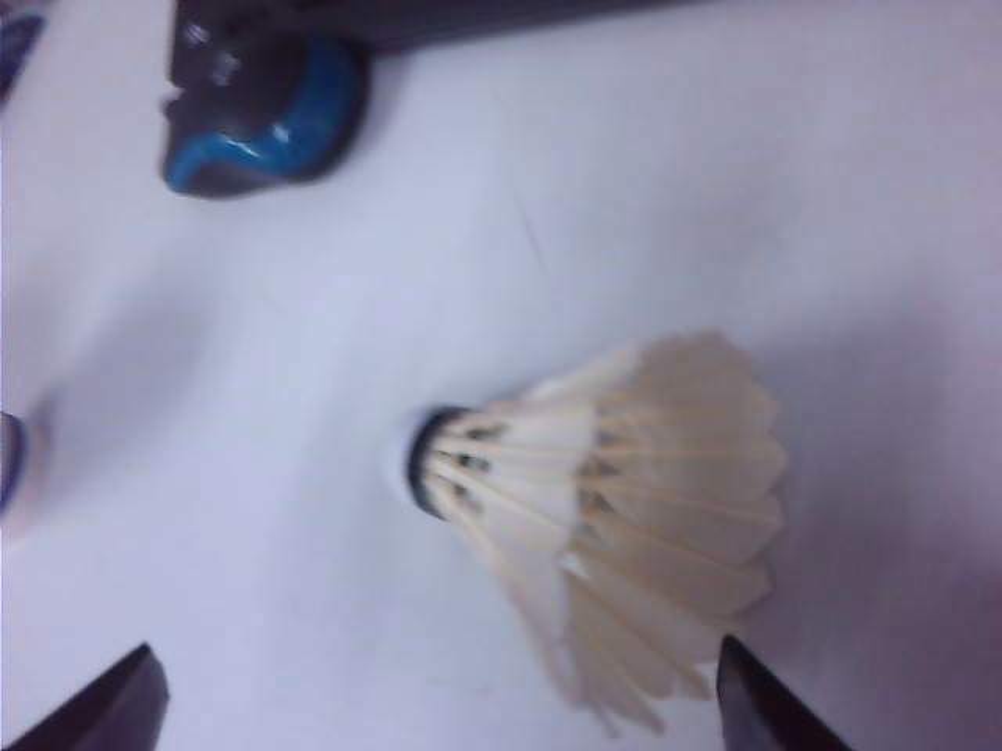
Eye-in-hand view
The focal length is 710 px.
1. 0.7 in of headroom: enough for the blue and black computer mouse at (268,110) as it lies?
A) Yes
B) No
B
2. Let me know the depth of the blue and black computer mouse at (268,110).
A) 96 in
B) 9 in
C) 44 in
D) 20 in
B
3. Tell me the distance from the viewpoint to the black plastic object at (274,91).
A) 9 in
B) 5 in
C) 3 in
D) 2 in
A
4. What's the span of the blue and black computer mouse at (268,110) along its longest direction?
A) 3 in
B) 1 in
A
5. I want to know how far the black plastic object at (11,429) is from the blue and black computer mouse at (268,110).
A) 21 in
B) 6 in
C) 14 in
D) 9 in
B
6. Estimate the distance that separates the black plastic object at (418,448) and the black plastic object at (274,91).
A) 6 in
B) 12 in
A
